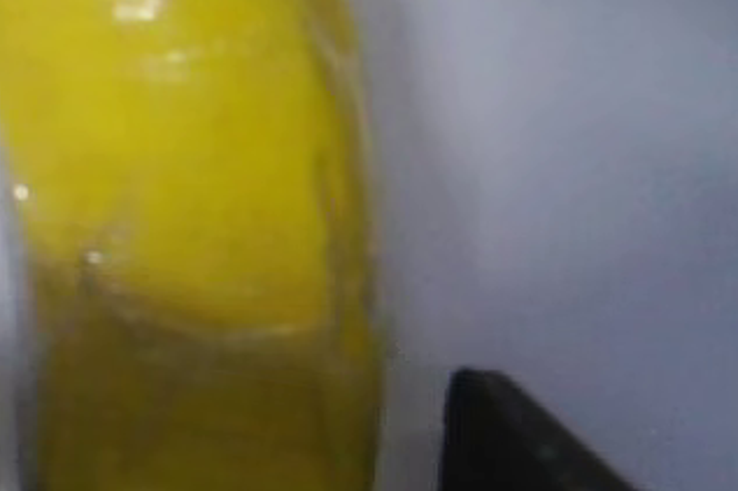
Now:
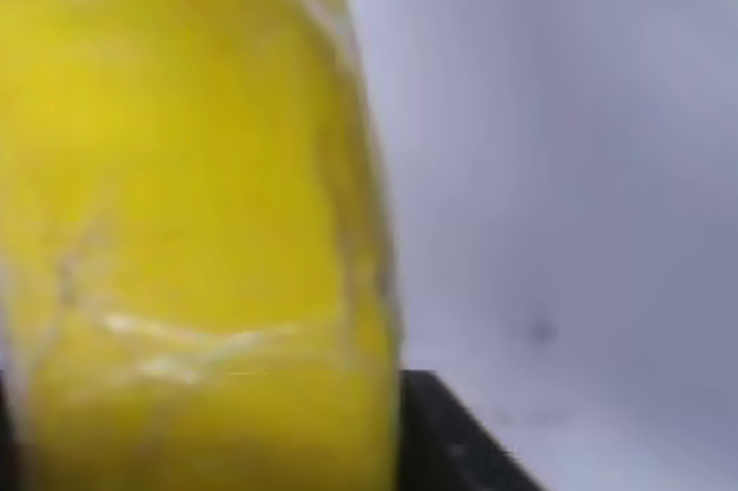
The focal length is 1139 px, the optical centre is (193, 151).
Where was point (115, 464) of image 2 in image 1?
moved
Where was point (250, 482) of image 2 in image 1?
moved
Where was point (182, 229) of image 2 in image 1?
moved
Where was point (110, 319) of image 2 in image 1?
moved
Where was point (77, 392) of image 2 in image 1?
moved
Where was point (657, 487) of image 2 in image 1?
out of view
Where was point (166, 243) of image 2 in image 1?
moved
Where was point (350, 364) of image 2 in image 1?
moved
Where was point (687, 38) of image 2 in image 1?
out of view
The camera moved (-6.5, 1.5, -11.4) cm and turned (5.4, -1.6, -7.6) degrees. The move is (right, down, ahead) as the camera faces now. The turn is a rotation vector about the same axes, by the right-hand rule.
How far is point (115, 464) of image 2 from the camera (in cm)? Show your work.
In image 1: it moved, so can't triangulate
Depth by eye ≈ 8.4 cm
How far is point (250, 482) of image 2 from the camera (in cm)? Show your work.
In image 1: it moved, so can't triangulate
Depth by eye ≈ 8.3 cm
